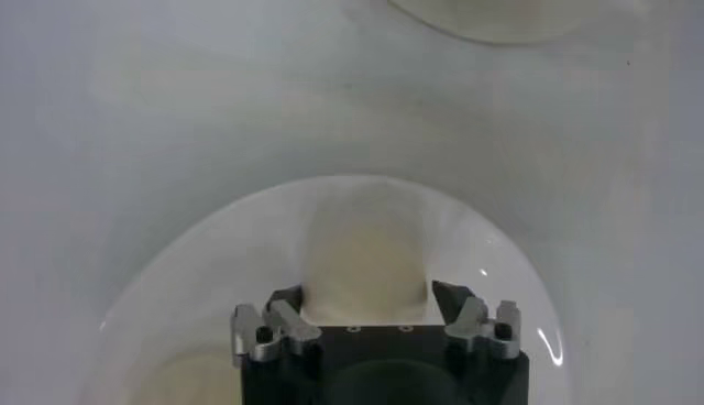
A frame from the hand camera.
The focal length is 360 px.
1. Find the depth of the spot at (41, 254). I need it in millimeters.
209 mm.
2. The spot at (574, 238) and the spot at (364, 287): which of them is farther from the lens?
The spot at (574, 238).
3. Give me the range from the camera to the spot at (17, 252). I need it in millimeters.
207 mm.
4. When you look at this photo, can you tell me which of the two, the spot at (534, 58) or the spot at (278, 68), is positioned farther away from the camera that took it?
The spot at (534, 58).
